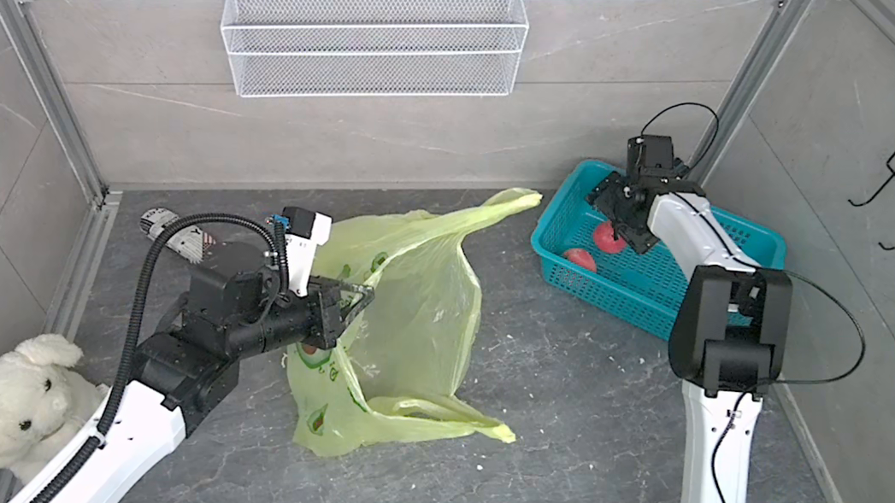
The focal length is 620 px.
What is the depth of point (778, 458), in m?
0.90
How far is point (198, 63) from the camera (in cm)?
104.8
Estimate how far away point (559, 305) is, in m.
1.06
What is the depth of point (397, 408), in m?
0.73
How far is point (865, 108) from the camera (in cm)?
85.8
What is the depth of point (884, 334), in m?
0.83
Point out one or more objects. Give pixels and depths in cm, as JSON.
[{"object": "white wire mesh basket", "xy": [280, 45], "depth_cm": 90.1}]
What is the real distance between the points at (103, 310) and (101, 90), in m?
0.39
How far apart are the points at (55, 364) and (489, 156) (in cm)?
83.0
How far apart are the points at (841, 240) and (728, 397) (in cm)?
45.3
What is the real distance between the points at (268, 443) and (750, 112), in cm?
98.9
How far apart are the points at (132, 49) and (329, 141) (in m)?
0.38
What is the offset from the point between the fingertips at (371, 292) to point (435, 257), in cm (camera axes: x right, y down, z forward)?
9.0, -3.7, 12.7
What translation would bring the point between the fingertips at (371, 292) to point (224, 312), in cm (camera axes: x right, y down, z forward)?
-13.5, 0.5, -16.1
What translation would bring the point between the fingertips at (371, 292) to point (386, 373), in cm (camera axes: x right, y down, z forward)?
2.6, 13.7, 20.0
